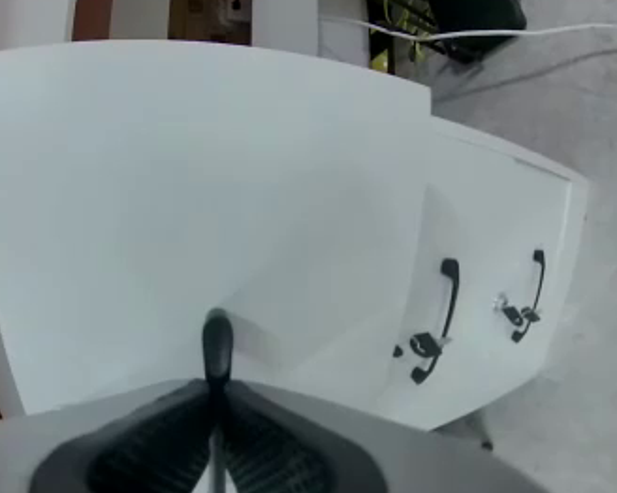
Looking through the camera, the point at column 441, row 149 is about 8.5 in away.
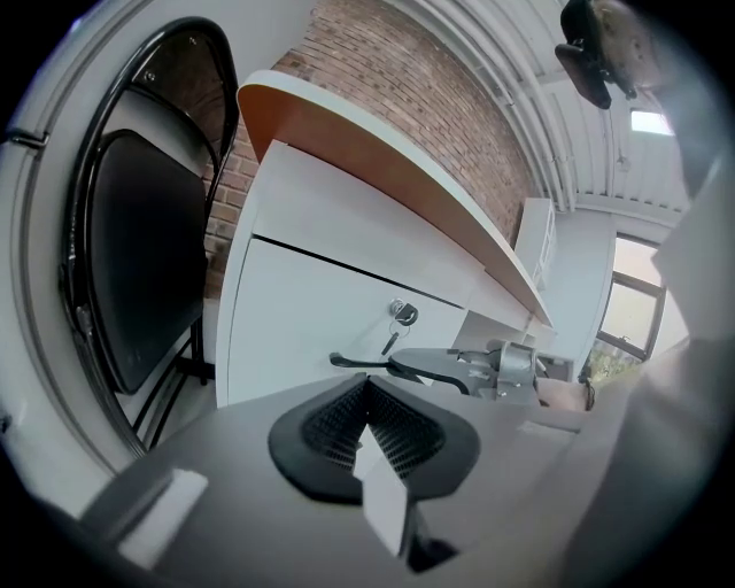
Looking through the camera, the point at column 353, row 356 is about 7.7 in away.
